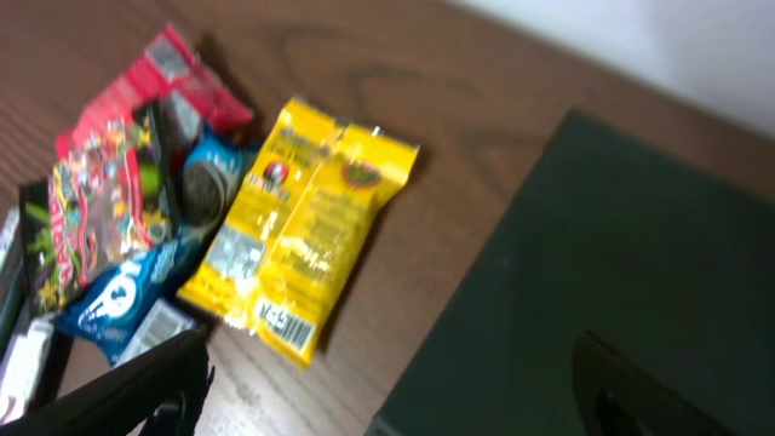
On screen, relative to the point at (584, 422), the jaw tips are higher.
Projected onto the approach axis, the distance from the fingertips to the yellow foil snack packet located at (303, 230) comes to 16.8 cm.
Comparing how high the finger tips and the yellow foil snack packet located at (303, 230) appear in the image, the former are lower.
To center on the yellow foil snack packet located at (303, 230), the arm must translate left.
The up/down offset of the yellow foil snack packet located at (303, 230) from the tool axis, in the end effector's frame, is 4.9 cm down.
